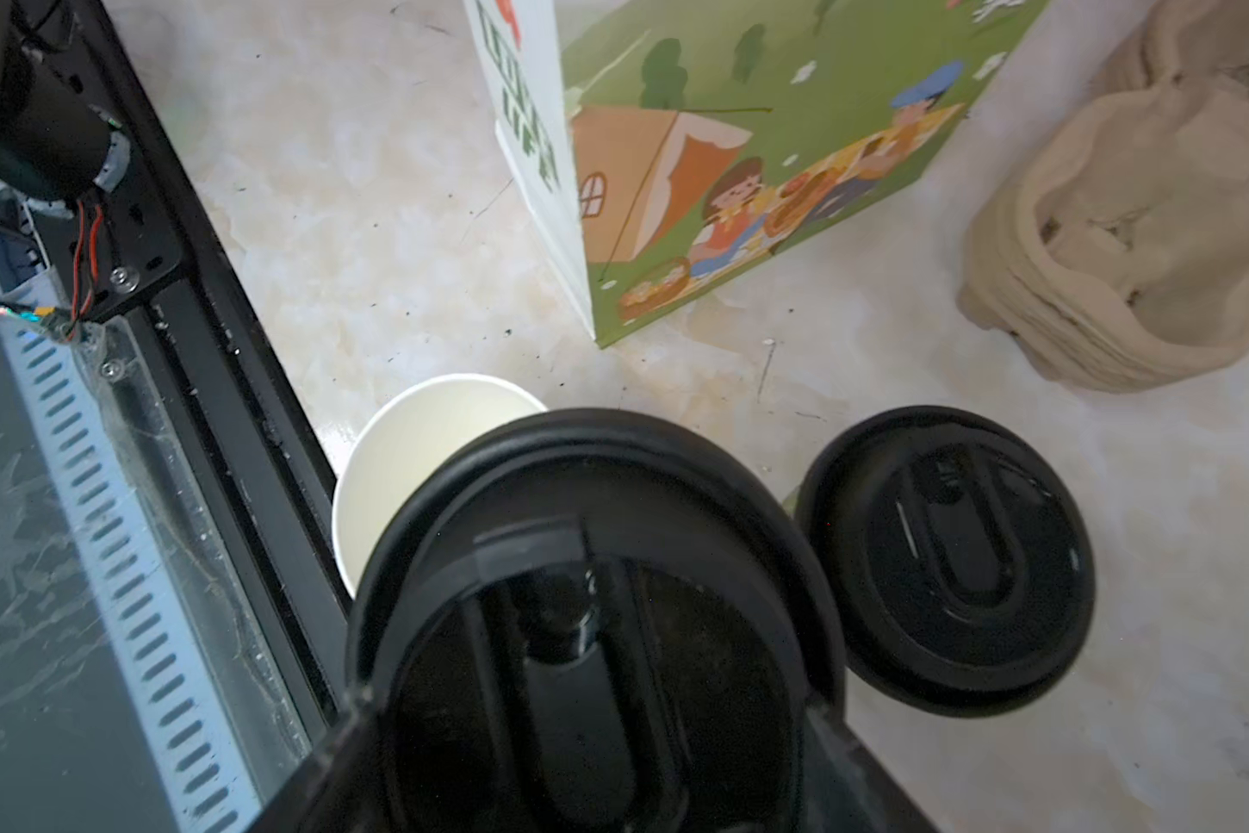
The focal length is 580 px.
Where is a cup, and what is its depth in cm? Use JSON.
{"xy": [451, 407], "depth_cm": 21.9}
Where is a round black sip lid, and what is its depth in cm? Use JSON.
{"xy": [940, 519], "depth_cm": 17.2}
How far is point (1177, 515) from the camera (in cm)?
28.2
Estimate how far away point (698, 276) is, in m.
0.297
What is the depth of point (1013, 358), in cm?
30.6
